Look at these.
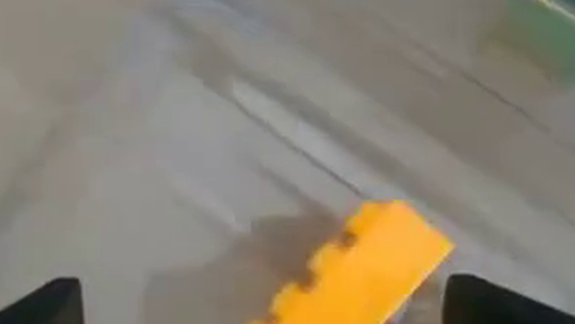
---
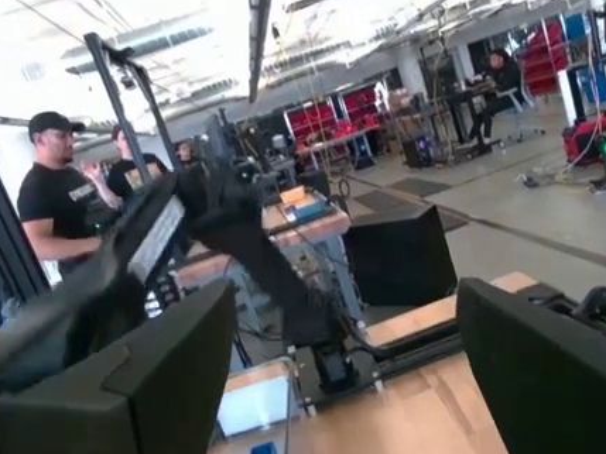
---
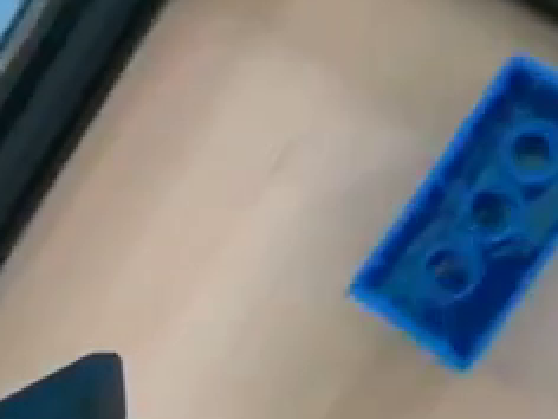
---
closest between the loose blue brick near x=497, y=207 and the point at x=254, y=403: The loose blue brick near x=497, y=207
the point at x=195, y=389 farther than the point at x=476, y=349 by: 4.8cm
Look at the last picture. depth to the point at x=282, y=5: 21.5cm
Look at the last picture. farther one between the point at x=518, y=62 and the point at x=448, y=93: The point at x=448, y=93
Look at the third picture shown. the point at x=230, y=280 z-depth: 21.0cm
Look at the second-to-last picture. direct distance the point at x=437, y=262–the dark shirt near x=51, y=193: 199.8cm
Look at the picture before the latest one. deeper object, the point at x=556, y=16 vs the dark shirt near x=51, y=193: The point at x=556, y=16
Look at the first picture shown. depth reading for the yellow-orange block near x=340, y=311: 14.9cm
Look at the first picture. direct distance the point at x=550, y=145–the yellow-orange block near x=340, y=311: 10.2cm
